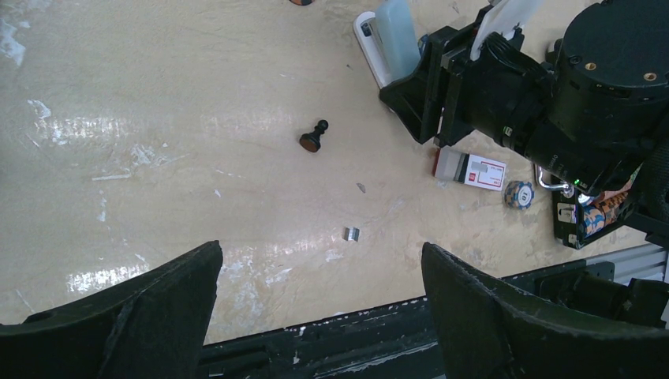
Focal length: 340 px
the surface at <256, 46> distance to camera (inches): 11.9
nearest to cam (the surface at <540, 78>|the surface at <360, 147>): surface at <540, 78>
the surface at <414, 199> vs the surface at <590, 39> nearer camera: surface at <590, 39>
point-to-point distance the surface at <256, 46>–the surface at <360, 147> (inches): 5.5
viewer distance to the surface at <498, 311> (inches): 3.1
distance from the surface at <498, 311> to the surface at <414, 199> (inches): 12.8
depth reading for the surface at <569, 191> (inches): 18.6
